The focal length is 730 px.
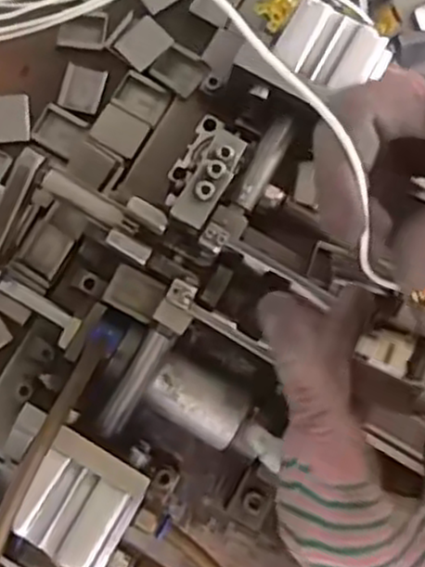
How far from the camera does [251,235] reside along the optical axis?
0.444 m

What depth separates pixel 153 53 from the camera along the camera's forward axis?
17.94 inches

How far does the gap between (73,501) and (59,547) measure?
22 mm

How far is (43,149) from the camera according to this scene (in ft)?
1.496

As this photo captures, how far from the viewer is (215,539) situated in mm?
441

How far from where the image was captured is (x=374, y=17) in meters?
0.465

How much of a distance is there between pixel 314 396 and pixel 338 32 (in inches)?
8.35

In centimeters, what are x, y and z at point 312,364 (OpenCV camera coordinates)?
(3.6, 2.9, 27.4)

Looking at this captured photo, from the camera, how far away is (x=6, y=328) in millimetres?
452

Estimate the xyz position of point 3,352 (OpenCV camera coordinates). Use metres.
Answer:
(-0.131, 0.042, 0.452)

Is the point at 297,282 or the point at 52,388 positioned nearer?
the point at 297,282

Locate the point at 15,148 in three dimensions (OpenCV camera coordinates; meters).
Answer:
(-0.126, -0.086, 0.451)

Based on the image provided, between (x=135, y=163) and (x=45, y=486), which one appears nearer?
(x=45, y=486)

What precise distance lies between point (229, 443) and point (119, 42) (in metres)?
0.256

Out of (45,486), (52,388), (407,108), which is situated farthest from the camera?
(52,388)

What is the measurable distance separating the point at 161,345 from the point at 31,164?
12.2cm

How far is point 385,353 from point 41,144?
0.259 m

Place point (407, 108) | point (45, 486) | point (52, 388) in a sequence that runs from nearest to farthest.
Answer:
point (407, 108)
point (45, 486)
point (52, 388)

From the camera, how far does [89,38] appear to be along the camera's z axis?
1.503ft

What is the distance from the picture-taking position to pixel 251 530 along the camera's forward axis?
0.444 m

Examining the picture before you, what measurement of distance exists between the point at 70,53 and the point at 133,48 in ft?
0.139

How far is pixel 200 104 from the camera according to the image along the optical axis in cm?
45.7

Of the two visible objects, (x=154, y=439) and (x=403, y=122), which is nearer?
(x=403, y=122)
